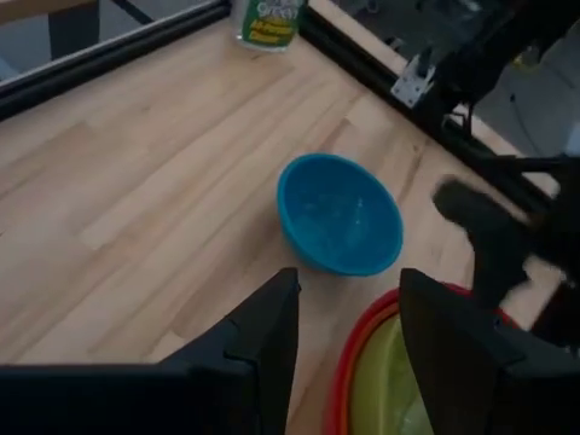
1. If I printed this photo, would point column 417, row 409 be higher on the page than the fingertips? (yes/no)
no
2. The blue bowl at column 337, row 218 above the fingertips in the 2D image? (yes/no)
yes
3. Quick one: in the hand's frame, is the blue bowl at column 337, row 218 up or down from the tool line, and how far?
10.6 cm down
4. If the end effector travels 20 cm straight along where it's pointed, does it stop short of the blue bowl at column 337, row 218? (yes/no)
yes
